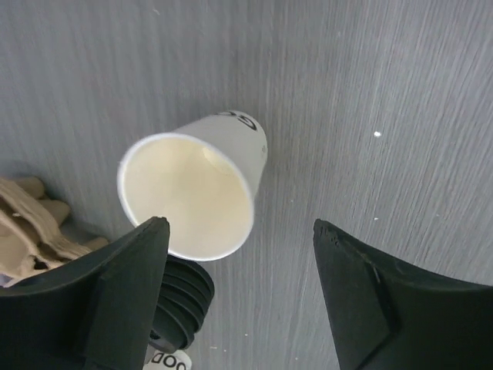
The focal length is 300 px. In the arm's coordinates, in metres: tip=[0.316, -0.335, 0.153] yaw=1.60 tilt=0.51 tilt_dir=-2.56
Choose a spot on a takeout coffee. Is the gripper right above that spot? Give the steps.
Takeout coffee: at (193, 193)
Where the gripper would land: (251, 203)
Error right in the picture ≈ -0.056 m
Error up in the picture ≈ -0.021 m, after correcting for the viewing angle (in raw pixels, the point is above the landing spot)
Picture right, in the arm's axes = (cos(yaw), sin(yaw)) = (cos(1.60), sin(1.60)) = (-0.029, 1.000)
Picture up, in the arm's axes = (-sin(yaw), cos(yaw)) = (-1.000, -0.029)
Move = error right × picture right + error up × picture up = -0.056 × (-0.029, 1.000) + (-0.021) × (-1.000, -0.029) = (0.023, -0.055) m
New position = tip + move = (0.316, -0.335) + (0.023, -0.055) = (0.339, -0.390) m
Distance to move = √(0.023² + (-0.055)²) = 0.060 m
Lined up (within 0.02 m)? 0.060 ≥ 0.02, so no
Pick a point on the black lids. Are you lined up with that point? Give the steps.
Black lids: at (186, 296)
Where the gripper would land: (251, 203)
Error right in the picture ≈ -0.095 m
Error up in the picture ≈ -0.172 m
Picture right, in the arm's axes = (cos(yaw), sin(yaw)) = (cos(1.60), sin(1.60)) = (-0.029, 1.000)
Picture up, in the arm's axes = (-sin(yaw), cos(yaw)) = (-1.000, -0.029)
Move = error right × picture right + error up × picture up = -0.095 × (-0.029, 1.000) + (-0.172) × (-1.000, -0.029) = (0.175, -0.090) m
New position = tip + move = (0.316, -0.335) + (0.175, -0.090) = (0.491, -0.425) m
Distance to move = √(0.175² + (-0.090)²) = 0.197 m
Lined up (within 0.02 m)? 0.197 ≥ 0.02, so no
